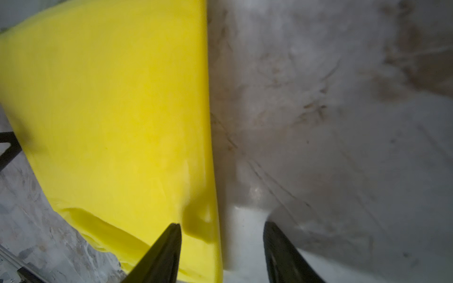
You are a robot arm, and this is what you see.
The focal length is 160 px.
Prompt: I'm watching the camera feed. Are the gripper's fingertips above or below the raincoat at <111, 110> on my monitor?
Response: below

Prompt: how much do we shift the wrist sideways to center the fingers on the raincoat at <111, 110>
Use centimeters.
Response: 7.4 left

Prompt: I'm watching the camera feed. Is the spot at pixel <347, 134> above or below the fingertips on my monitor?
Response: above

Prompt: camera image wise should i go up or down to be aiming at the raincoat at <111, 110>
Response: up

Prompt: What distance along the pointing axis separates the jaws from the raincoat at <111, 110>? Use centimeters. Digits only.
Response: 3.7

